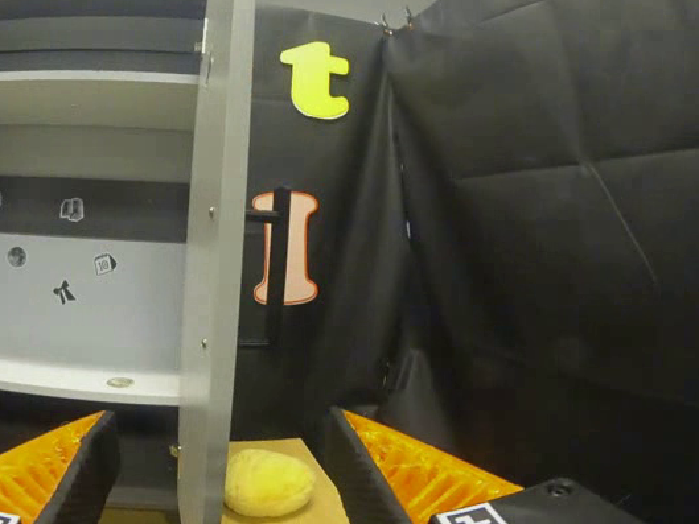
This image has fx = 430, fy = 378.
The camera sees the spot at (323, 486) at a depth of 27.9 centimetres.
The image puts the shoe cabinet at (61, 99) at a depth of 16.3 centimetres.
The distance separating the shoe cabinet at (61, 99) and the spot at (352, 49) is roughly 34.2 centimetres.
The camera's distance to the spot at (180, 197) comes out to 24.2 centimetres.
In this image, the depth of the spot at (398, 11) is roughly 48.5 centimetres.
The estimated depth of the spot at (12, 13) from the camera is 13.5 centimetres.
